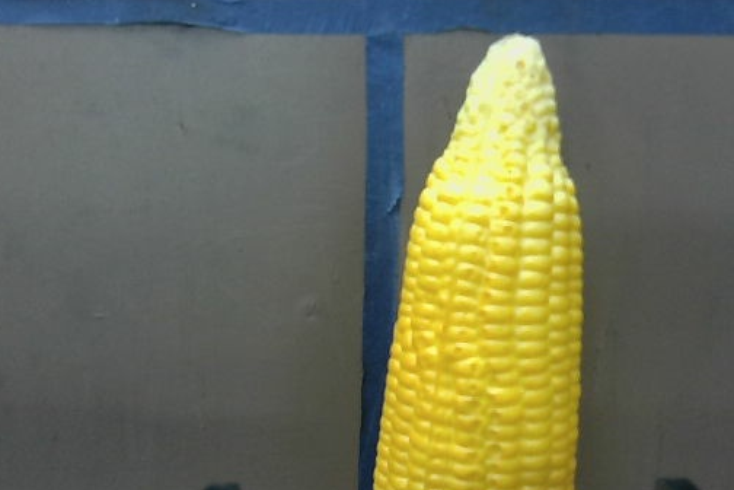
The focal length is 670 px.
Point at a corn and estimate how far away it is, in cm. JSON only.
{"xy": [478, 428], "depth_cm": 15.1}
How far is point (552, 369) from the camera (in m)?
0.153
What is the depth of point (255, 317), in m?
0.200
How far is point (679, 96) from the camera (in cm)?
17.5
